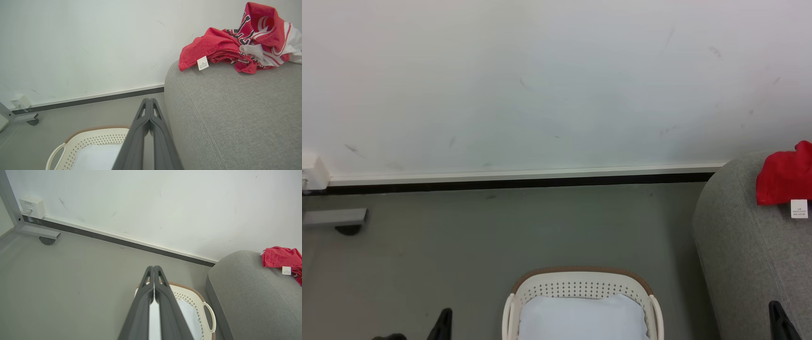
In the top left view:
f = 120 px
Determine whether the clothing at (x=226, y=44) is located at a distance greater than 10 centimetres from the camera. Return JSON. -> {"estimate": true}
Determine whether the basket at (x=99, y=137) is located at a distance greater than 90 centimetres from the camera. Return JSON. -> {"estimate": false}
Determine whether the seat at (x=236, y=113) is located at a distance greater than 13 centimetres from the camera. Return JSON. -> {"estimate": true}
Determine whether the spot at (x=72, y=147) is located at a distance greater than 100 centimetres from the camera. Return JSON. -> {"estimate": false}
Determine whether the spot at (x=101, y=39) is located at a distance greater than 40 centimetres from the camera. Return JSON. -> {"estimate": true}
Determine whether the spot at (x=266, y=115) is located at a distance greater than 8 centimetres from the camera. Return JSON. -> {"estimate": true}
